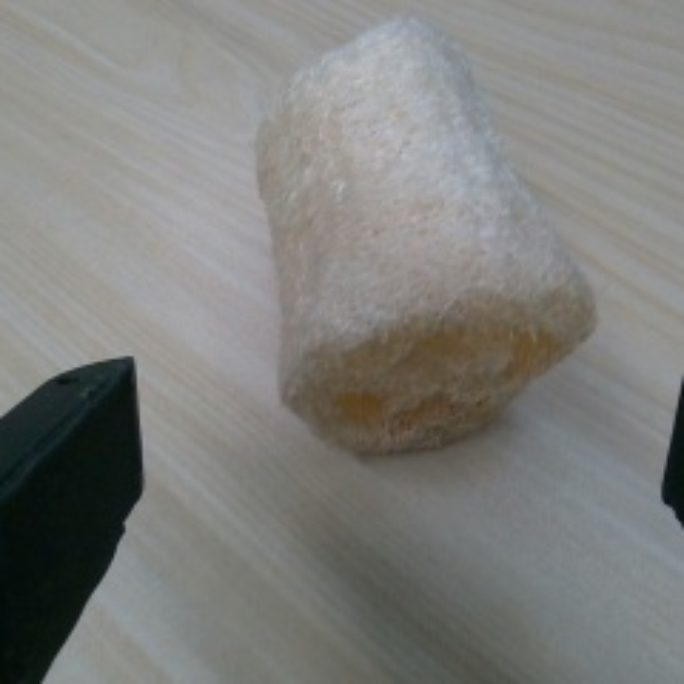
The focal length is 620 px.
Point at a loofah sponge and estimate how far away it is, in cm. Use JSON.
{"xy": [437, 297], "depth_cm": 10.5}
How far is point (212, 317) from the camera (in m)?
0.172
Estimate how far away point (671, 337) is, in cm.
16.9
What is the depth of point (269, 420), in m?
0.158
